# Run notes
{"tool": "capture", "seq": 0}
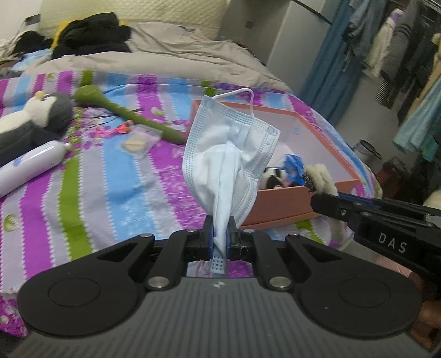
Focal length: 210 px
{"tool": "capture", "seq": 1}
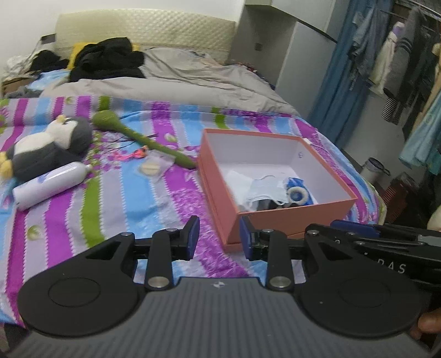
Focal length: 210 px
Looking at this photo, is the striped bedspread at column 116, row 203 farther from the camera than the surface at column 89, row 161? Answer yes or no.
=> No
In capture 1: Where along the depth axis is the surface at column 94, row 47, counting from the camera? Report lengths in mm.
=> Roughly 929 millimetres
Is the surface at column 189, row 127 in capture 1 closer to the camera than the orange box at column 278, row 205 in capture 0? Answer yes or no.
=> No
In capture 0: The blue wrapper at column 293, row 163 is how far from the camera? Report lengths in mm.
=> Roughly 502 millimetres
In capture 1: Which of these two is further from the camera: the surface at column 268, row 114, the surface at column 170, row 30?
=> The surface at column 170, row 30
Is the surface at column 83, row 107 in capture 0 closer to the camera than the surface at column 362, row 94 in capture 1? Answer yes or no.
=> Yes
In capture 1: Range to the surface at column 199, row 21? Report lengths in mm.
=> Roughly 1655 millimetres
